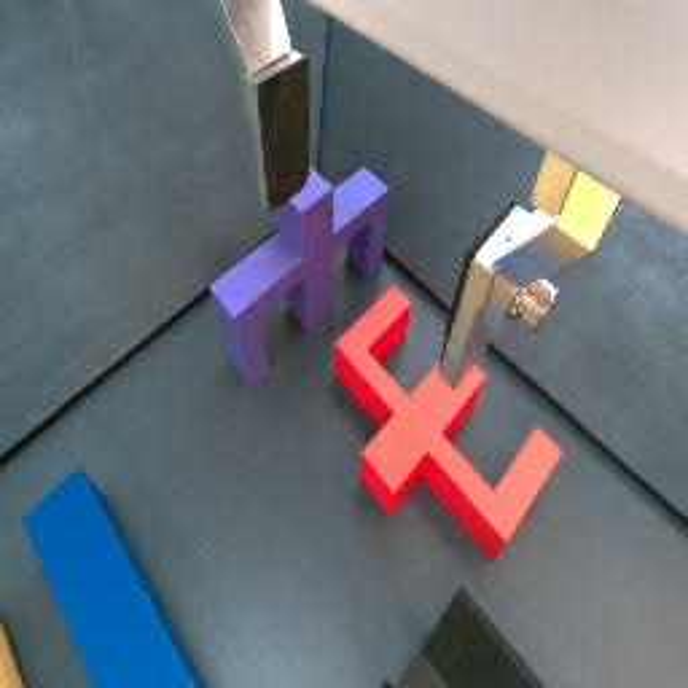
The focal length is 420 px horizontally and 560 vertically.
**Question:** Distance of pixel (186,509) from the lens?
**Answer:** 295 millimeters

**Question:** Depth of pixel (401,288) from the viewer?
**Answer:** 387 millimeters

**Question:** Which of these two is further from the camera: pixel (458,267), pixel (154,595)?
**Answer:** pixel (458,267)

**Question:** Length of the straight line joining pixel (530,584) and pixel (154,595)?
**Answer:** 239 millimeters

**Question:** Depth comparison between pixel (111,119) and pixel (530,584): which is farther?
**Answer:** pixel (111,119)

